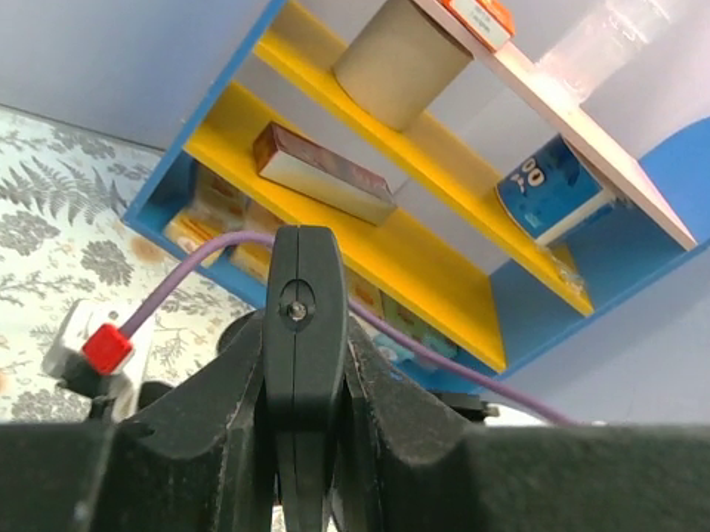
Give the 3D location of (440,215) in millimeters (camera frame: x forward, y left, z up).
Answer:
(1071, -154, 93)

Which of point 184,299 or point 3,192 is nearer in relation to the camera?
point 3,192

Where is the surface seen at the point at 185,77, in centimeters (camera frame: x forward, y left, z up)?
(75.2, 22.5, 25.1)

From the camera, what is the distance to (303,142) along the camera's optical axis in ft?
2.236

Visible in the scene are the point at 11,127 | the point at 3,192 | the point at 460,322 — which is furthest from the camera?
the point at 460,322

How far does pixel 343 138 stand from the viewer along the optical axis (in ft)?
3.365

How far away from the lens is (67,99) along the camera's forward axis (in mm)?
704

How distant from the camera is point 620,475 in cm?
3.4

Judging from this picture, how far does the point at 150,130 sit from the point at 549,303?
591 mm

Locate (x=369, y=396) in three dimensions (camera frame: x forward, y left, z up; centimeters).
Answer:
(9.1, -0.2, -2.0)

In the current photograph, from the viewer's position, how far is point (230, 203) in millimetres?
715

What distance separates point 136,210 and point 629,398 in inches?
27.34

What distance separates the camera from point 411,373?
33.65 inches

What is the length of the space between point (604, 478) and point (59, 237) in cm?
64.5

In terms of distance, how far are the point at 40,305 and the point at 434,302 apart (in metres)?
0.453

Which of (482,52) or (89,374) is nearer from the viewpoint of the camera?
(89,374)

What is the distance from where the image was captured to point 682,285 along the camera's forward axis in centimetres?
79.1

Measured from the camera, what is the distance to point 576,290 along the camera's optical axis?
2.275ft

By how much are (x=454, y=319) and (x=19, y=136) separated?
0.569 m

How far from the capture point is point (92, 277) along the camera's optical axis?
587mm

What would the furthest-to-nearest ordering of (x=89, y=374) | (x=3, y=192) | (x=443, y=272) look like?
1. (x=443, y=272)
2. (x=3, y=192)
3. (x=89, y=374)

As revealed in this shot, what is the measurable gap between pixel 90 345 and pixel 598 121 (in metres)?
0.836

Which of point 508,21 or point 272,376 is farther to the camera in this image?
point 508,21
